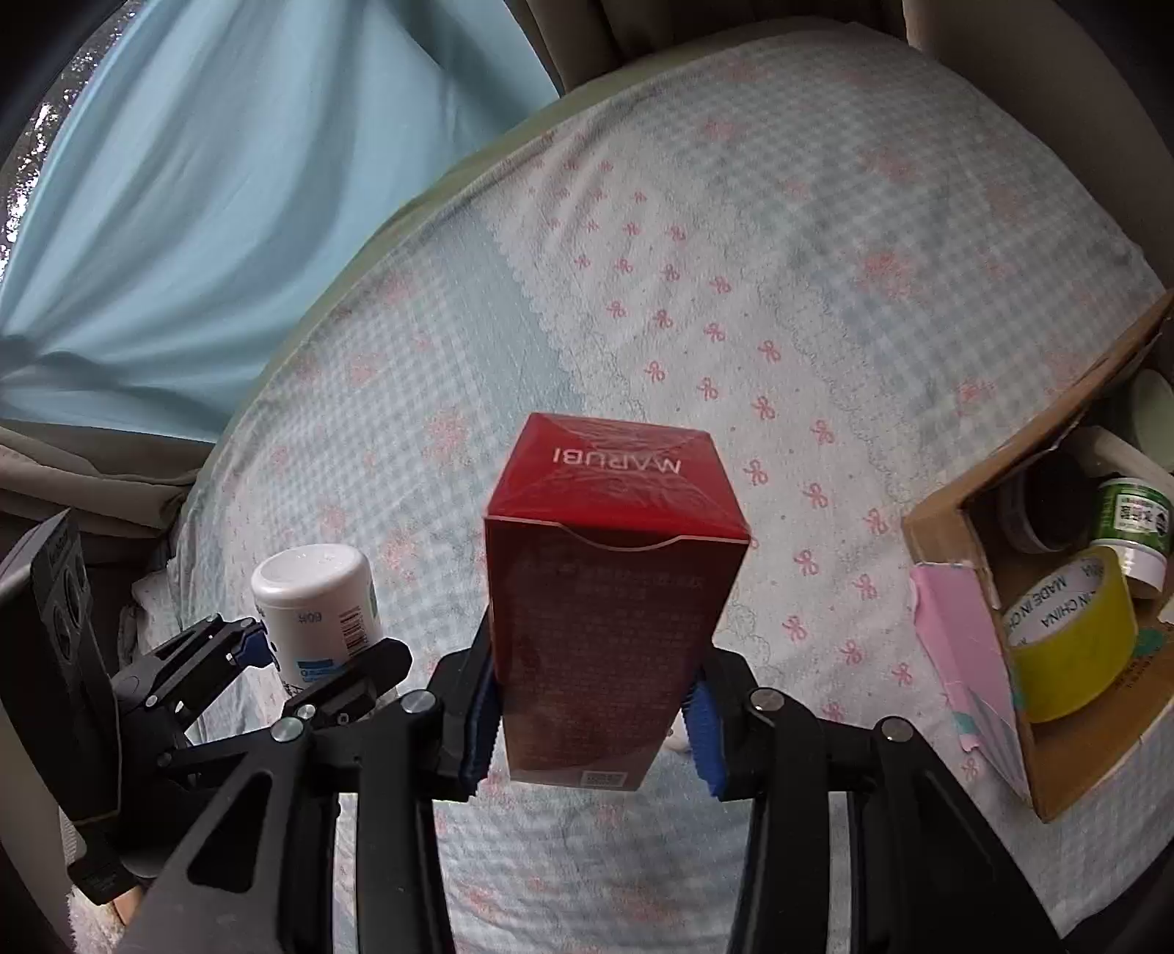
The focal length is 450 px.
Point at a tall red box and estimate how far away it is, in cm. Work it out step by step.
Position in the image: (613, 588)
Edge pixels: (489, 592), (720, 617)
Apparent size = √((720 - 489)² + (617 - 592)²) = 232 px
Physical size ≈ 4.1 cm
Depth = focal length · physical size / apparent size = 450 · 4.1 / 232 = 8.0 cm
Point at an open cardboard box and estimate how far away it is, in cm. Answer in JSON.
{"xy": [947, 514], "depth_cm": 13.5}
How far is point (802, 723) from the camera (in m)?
0.067
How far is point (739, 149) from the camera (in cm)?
27.9
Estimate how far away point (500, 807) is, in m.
0.297
